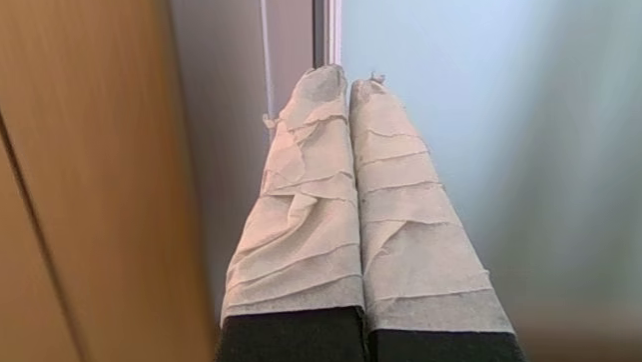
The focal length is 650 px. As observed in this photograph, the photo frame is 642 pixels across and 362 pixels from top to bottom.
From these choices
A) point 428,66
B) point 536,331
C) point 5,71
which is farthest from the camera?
point 536,331

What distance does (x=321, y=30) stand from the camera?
61.5 cm

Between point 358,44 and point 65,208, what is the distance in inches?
12.76

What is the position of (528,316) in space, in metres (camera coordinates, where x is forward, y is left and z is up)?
(0.923, -0.277, -0.179)

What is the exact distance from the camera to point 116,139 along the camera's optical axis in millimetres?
532

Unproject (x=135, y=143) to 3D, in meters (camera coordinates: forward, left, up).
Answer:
(0.535, 0.154, 0.031)

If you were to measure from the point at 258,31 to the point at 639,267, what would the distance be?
58.7 centimetres

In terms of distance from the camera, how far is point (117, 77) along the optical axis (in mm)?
494

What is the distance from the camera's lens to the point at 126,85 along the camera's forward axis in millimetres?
498

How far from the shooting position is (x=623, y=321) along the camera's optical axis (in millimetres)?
918

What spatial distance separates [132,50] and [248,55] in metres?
0.153

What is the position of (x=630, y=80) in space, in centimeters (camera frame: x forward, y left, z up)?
(67.8, -31.2, 10.3)

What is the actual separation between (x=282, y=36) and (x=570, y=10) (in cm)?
27.6

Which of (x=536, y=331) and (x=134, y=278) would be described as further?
(x=536, y=331)

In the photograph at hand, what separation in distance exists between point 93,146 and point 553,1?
0.441 meters

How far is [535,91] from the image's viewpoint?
0.691 metres

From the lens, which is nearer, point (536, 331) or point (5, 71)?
point (5, 71)

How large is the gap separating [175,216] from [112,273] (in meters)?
0.107

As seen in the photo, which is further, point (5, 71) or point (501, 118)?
point (501, 118)

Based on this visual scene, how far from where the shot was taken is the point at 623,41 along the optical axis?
2.123 feet

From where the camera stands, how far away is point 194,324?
68.1 centimetres

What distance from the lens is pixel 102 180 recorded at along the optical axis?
0.562m

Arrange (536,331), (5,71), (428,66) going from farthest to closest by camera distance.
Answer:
(536,331) > (428,66) > (5,71)
